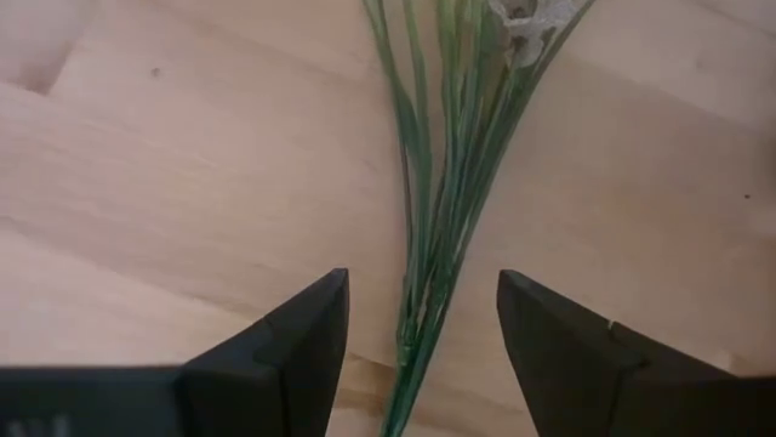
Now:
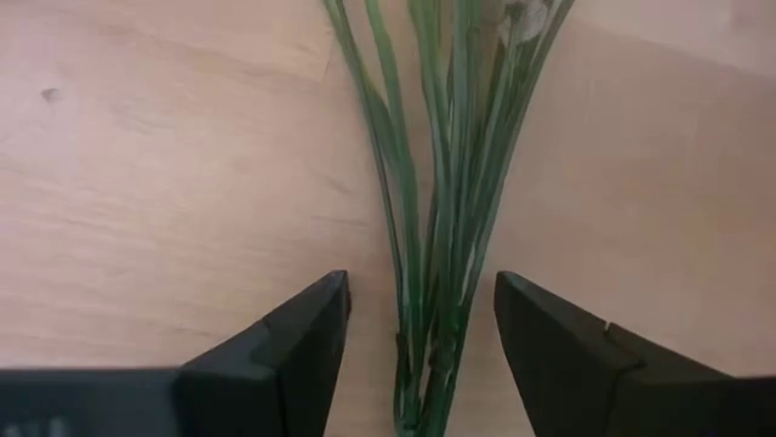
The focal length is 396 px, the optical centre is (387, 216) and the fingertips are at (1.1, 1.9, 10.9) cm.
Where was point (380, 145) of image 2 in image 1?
[404, 138]
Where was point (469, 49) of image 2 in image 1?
[480, 68]
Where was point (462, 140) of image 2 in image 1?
[468, 135]
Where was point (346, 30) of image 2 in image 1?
[386, 44]
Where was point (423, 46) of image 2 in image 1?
[446, 62]
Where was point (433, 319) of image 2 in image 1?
[433, 268]
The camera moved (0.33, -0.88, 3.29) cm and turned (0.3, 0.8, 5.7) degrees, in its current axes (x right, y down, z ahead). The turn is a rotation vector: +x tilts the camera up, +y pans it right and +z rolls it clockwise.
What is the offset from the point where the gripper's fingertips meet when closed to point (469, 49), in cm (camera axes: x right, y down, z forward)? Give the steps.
In image 1: (480, 68)
Lens distortion: small
With the camera's turn undone = (480, 68) rotated by (-0.3, -0.8, -5.7) degrees = (459, 63)
Parallax in y = 63 - 49 = 14 px
Pixels from centre = 63 - 216 = -153 px
Depth = (focal length * move down - pixels from centre * move ahead) / parallax = (396 * (-0.88) - (-153) * 3.29) / 14 = (-348.48 - (-503.37)) / 14 = 154.89 / 14 = 11.1 cm
Right of the camera = (x - centre x) * depth / focal length = (469 - 387) * 11.1 / 396 = 2.3 cm
Down from the camera = (y - centre y) * depth / focal length = (49 - 216) * 11.1 / 396 = -4.7 cm
Offset = (right, down, depth) - fingertips = (2.3, -4.7, 11.1) - (1.1, 1.9, 10.9) = (1.2, -6.6, 0.2) cm
Between the fingers? no
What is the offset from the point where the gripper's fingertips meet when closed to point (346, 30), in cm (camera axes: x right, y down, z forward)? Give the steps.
In image 1: (386, 44)
Lens distortion: small
With the camera's turn undone = (386, 44) rotated by (-0.3, -0.8, -5.7) degrees = (364, 48)
Parallax in x = 364 - 346 = 18 px
Pixels from centre = 364 - 387 = -23 px
Depth = (focal length * move right - pixels from centre * move ahead) / parallax = (396 * 0.33 - (-23) * 3.29) / 18 = (130.68 - (-75.67)) / 18 = 206.35 / 18 = 11.5 cm
Right of the camera = (x - centre x) * depth / focal length = (346 - 387) * 11.5 / 396 = -1.2 cm
Down from the camera = (y - centre y) * depth / focal length = (30 - 216) * 11.5 / 396 = -5.4 cm
Offset = (right, down, depth) - fingertips = (-1.2, -5.4, 11.5) - (1.1, 1.9, 10.9) = (-2.3, -7.3, 0.6) cm
Between the fingers? no
